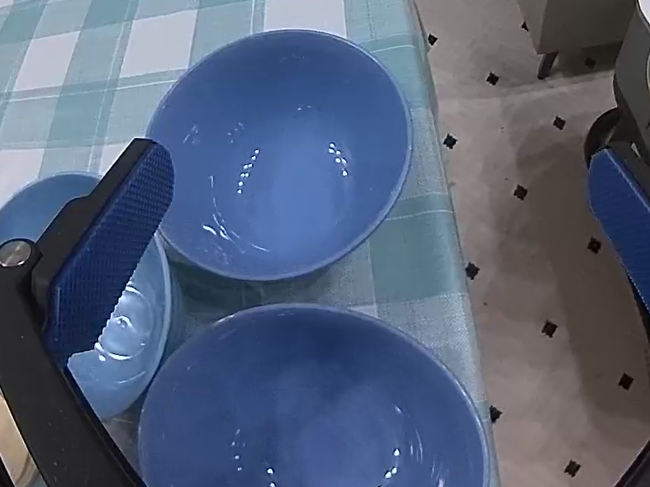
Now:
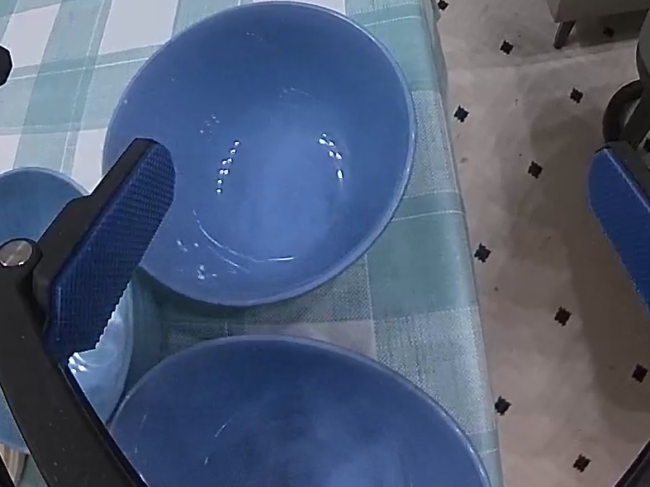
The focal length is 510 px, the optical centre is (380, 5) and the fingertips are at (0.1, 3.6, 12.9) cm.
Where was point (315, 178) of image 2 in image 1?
[323, 180]
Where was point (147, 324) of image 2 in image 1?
[178, 304]
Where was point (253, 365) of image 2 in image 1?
[278, 330]
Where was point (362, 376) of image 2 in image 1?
[373, 336]
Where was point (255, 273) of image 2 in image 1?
[271, 256]
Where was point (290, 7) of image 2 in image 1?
[300, 35]
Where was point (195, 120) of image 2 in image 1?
[216, 133]
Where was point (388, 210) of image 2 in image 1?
[388, 204]
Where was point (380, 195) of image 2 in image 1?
[381, 193]
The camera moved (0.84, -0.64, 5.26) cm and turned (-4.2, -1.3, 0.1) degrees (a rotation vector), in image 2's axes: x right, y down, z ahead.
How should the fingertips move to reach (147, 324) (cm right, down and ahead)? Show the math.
In image 1: (178, 304)
Lens distortion: too large to triangulate
Depth ≈ 21.7 cm
Right of the camera ≈ -12.8 cm
Down from the camera ≈ 17.5 cm
Offset = (right, down, depth) − fingertips = (-12.8, 17.5, 21.7) − (0.1, 3.6, 12.9) = (-12.9, 13.9, 8.8) cm
Between the fingers? no
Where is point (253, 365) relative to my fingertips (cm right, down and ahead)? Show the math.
In image 1: (278, 330)
Lens distortion: too large to triangulate
Depth ≈ 18.0 cm
Right of the camera ≈ -5.6 cm
Down from the camera ≈ 16.1 cm
Offset = (right, down, depth) − fingertips = (-5.6, 16.1, 18.0) − (0.1, 3.6, 12.9) = (-5.7, 12.5, 5.1) cm
Between the fingers? no
